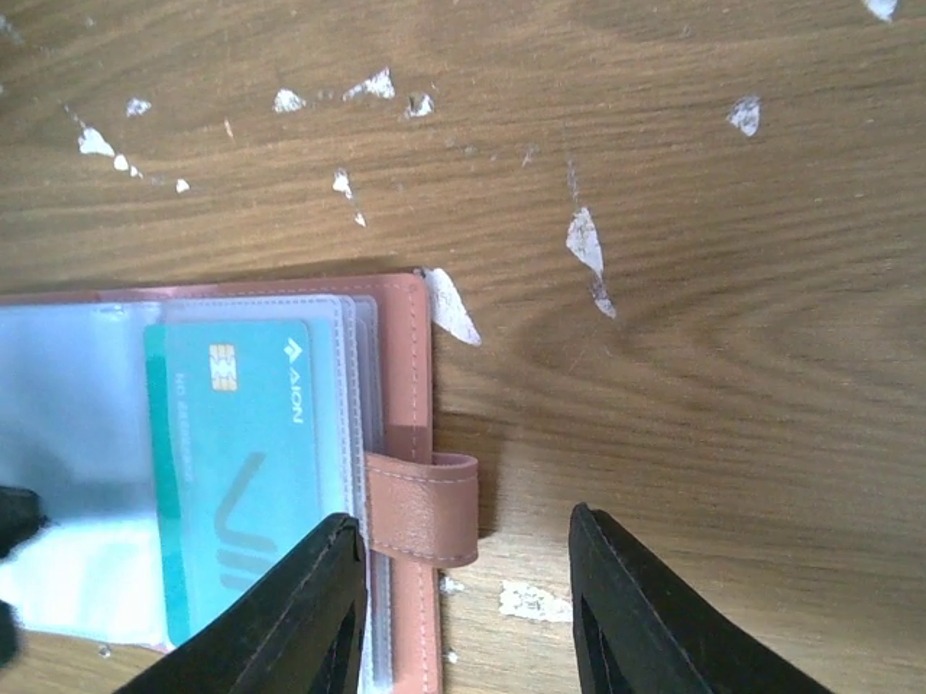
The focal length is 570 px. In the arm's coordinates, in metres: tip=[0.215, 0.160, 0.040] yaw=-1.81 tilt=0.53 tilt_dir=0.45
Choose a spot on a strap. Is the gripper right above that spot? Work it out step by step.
Strap: pixel (423, 505)
Where the gripper would land: (517, 491)
Gap right in the picture ≈ -0.016 m
Gap up in the picture ≈ 0.000 m
Picture right, in the arm's axes = (cos(yaw), sin(yaw)) = (cos(-1.81), sin(-1.81)) = (-0.237, -0.972)
Picture up, in the arm's axes = (-sin(yaw), cos(yaw)) = (0.972, -0.237)
Move = gap right × picture right + gap up × picture up = -0.016 × (-0.237, -0.972) + 0.000 × (0.972, -0.237) = (0.004, 0.016) m
Target = tip + move = (0.215, 0.160) + (0.004, 0.016) = (0.219, 0.176) m
Distance to move = √(0.004² + 0.016²) = 0.016 m
Lined up (within 0.02 m)? 0.016 < 0.02, so yes
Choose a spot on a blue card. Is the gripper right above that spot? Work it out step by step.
Blue card: pixel (229, 383)
Where the gripper would land: (517, 491)
Gap right in the picture ≈ -0.064 m
Gap up in the picture ≈ 0.023 m
Picture right, in the arm's axes = (cos(yaw), sin(yaw)) = (cos(-1.81), sin(-1.81)) = (-0.237, -0.972)
Picture up, in the arm's axes = (-sin(yaw), cos(yaw)) = (0.972, -0.237)
Move = gap right × picture right + gap up × picture up = -0.064 × (-0.237, -0.972) + 0.023 × (0.972, -0.237) = (0.038, 0.057) m
Target = tip + move = (0.215, 0.160) + (0.038, 0.057) = (0.253, 0.217) m
Distance to move = √(0.038² + 0.057²) = 0.069 m
Lined up (within 0.02 m)? 0.069 ≥ 0.02, so no
